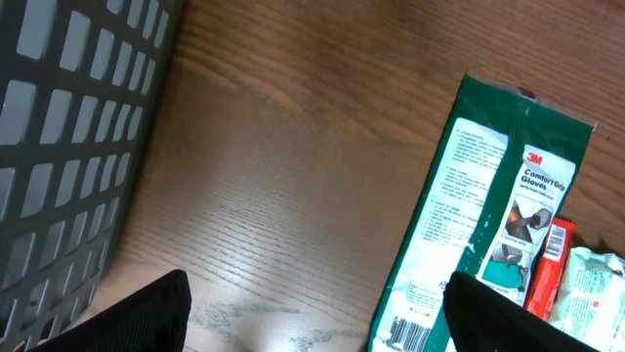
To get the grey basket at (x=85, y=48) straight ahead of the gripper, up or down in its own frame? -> up
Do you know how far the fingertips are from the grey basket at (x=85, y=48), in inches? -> 6.2 in
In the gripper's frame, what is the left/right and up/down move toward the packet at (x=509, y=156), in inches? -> 7.1 in to the right and 1.6 in down
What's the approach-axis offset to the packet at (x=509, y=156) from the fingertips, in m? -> 0.198 m
